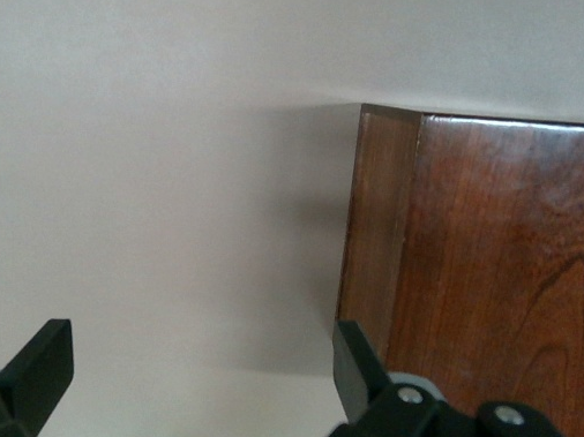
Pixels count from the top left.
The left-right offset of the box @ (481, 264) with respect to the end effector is 23.6 cm right.
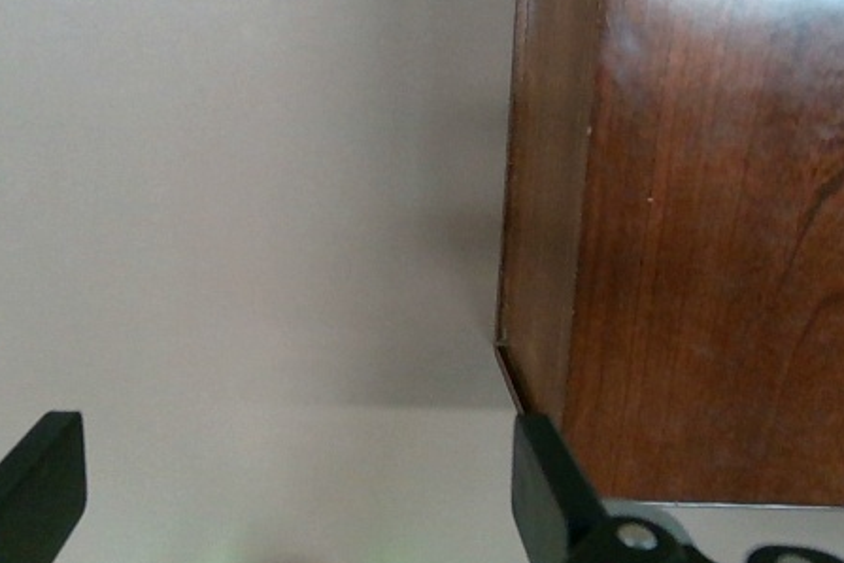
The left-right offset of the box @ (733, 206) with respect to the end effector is 22.6 cm right.
